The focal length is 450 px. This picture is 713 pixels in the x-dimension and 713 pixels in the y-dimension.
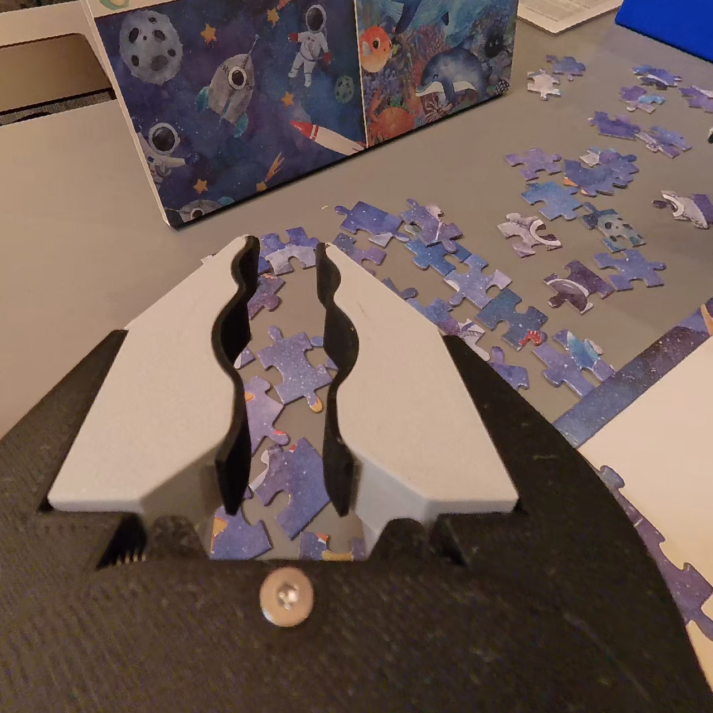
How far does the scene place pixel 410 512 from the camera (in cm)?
7.2

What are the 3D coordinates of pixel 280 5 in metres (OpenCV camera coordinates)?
(-0.042, -0.193, 0.216)

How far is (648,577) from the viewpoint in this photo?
0.066 m

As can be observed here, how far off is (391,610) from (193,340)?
2.34 inches

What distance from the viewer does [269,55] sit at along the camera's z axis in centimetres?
22.7

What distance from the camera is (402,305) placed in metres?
0.106

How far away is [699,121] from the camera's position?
0.383 metres

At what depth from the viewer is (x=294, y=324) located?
23.5cm

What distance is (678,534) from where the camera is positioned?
22.0 cm

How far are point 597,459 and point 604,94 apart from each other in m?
0.328

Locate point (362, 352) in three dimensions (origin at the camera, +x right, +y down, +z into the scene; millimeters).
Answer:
(0, -2, 92)

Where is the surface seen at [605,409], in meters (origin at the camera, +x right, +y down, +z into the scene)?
(0.117, 0.022, 0.243)

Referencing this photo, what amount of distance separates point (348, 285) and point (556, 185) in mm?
270

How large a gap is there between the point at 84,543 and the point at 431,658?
44 mm

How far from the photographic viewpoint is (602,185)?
325 millimetres

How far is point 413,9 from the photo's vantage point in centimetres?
26.9
